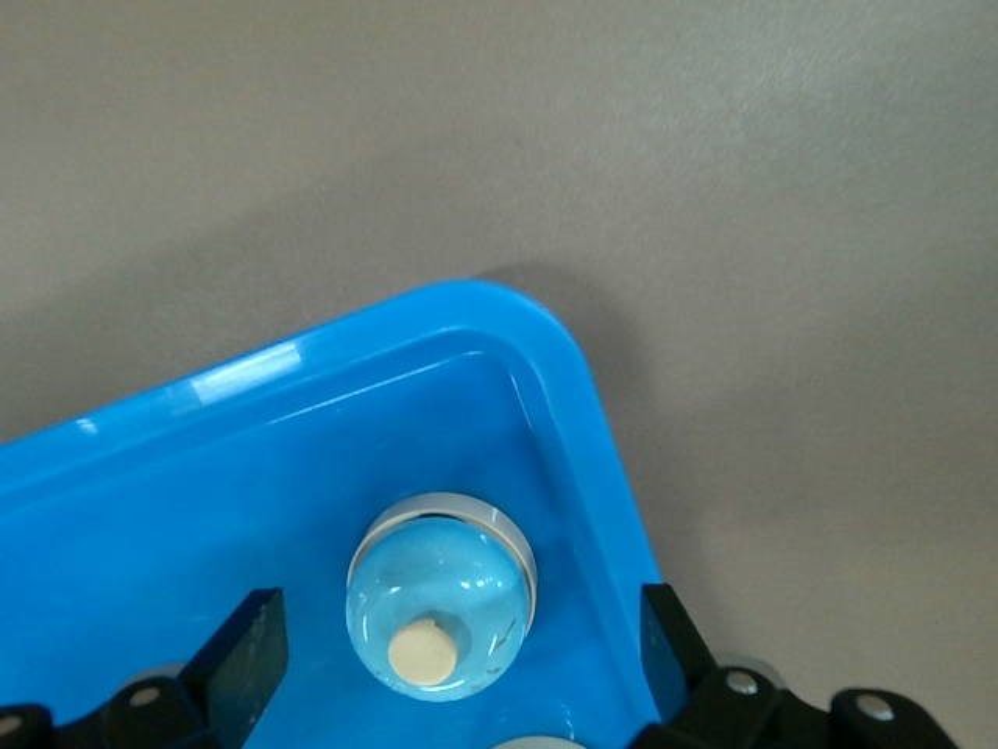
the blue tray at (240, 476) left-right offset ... 8.1 centimetres to the left
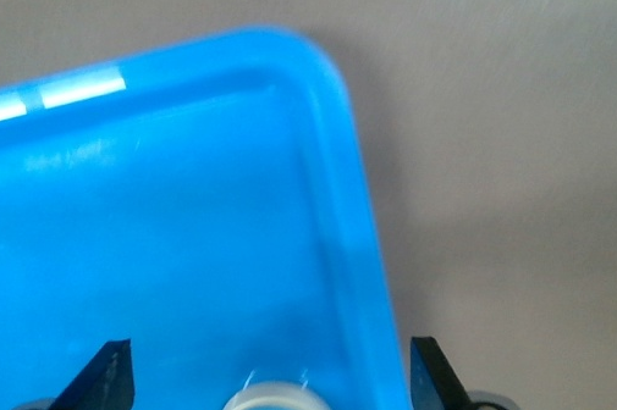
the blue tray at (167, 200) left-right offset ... 5.3 centimetres to the left
